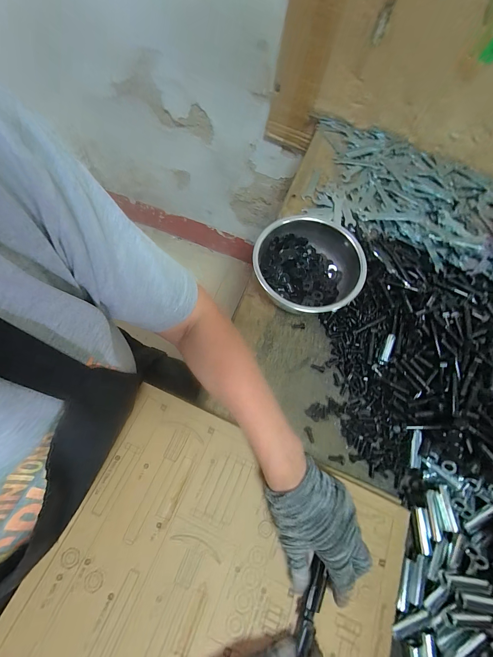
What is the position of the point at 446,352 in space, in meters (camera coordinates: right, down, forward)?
(0.280, 0.033, 0.370)

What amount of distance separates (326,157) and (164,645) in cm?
74.1

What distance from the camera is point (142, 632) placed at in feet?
0.831

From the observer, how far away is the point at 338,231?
0.407 meters

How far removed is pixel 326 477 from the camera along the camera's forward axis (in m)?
0.291

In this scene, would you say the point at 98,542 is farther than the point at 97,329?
Yes

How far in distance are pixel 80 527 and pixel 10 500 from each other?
0.125 m

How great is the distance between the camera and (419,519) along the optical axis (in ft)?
1.068

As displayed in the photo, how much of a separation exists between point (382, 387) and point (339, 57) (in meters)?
0.532

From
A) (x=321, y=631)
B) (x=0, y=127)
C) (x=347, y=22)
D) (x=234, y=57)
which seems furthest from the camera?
(x=234, y=57)

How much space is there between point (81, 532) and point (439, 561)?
40.4cm

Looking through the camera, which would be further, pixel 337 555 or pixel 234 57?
pixel 234 57

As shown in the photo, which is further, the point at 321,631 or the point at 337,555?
the point at 321,631

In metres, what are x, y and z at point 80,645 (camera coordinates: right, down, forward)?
(-0.153, 0.292, 0.244)

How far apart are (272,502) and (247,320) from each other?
247 mm

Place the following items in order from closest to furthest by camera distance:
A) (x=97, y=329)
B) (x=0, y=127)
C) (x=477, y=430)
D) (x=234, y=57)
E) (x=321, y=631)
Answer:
(x=0, y=127) → (x=97, y=329) → (x=321, y=631) → (x=477, y=430) → (x=234, y=57)

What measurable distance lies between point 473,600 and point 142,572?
35.7 cm

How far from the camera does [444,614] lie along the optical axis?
0.289m

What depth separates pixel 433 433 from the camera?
0.352m

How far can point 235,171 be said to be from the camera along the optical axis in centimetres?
77.3

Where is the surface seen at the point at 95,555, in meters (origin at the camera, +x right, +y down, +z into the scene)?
(-0.156, 0.236, 0.273)

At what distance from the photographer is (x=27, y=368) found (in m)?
0.166

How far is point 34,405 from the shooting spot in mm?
178
